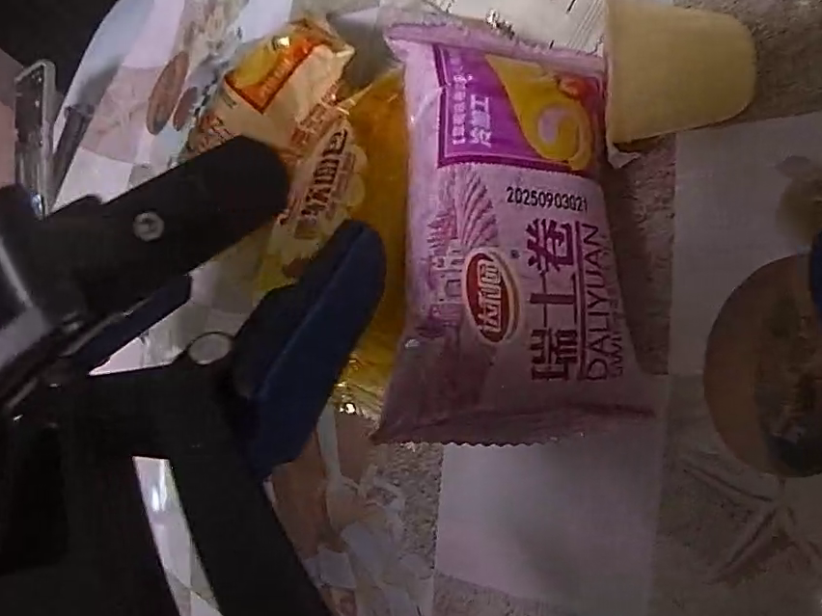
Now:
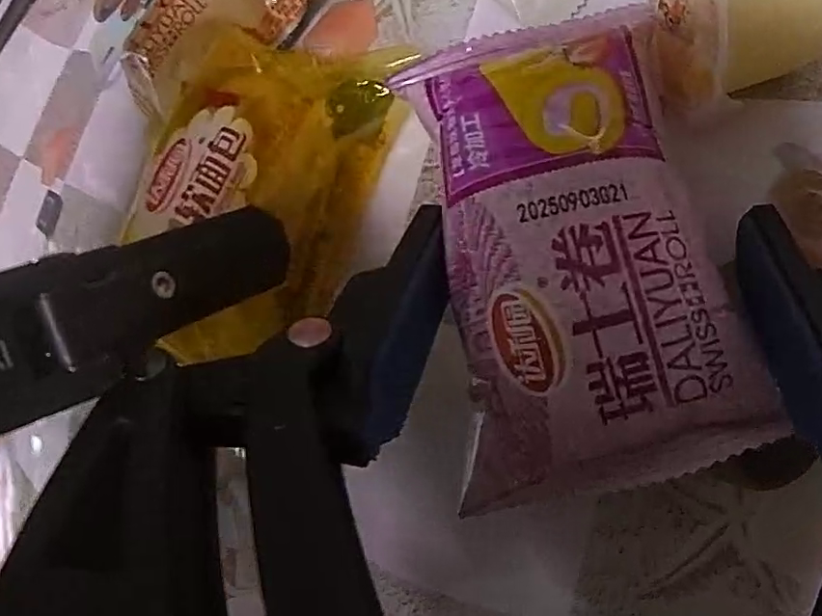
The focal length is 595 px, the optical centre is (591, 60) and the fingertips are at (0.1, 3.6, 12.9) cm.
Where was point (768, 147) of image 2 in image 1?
[773, 164]
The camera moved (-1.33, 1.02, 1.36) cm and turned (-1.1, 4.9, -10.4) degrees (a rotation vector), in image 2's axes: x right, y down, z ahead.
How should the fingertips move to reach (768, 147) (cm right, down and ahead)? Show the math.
Same point in image 1: (773, 164)
Lens distortion: small
Without the rotation = (773, 164) rotated by (1.1, -4.9, 10.4) degrees = (698, 176)
Shift in x = 698 - 768 = -70 px
Pixels from centre = 698 - 591 = 107 px
Depth = (focal length * move right - pixels from centre * move ahead) / shift = (595 * (-1.33) - 107 * 1.36) / (-70) = (-791.35 - 145.52) / (-70) = -936.87 / (-70) = 13.4 cm
Right of the camera ≈ 4.1 cm
Down from the camera ≈ 2.1 cm
From the fingertips = (right, down, depth) - fingertips = (4.1, 2.1, 13.4) - (0.1, 3.6, 12.9) = (4.0, -1.5, 0.5) cm
Between the fingers? maybe
